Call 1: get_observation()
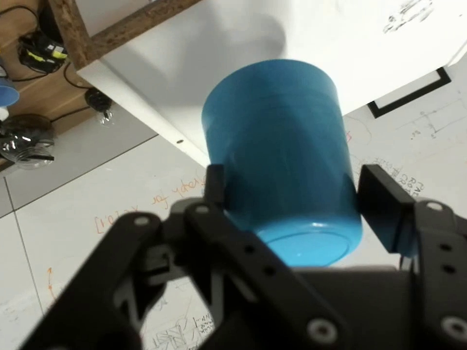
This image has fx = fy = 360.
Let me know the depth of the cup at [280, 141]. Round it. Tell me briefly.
The camera is 15 centimeters from the cup at [280, 141].

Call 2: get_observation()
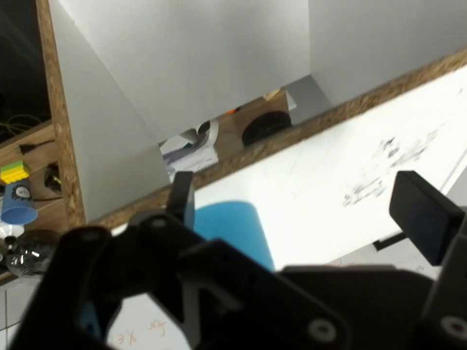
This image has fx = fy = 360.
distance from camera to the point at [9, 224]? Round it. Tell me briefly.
Roughly 101 centimeters.

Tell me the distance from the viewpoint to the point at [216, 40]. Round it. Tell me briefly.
The camera is 48 centimeters from the point at [216, 40].

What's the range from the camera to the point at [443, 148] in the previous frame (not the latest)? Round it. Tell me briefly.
Around 118 centimeters.

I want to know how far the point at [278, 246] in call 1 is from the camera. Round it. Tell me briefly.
Estimated at 14 centimeters.

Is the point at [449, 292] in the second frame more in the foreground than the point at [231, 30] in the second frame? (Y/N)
Y.

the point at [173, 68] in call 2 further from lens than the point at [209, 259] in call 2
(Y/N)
Y.

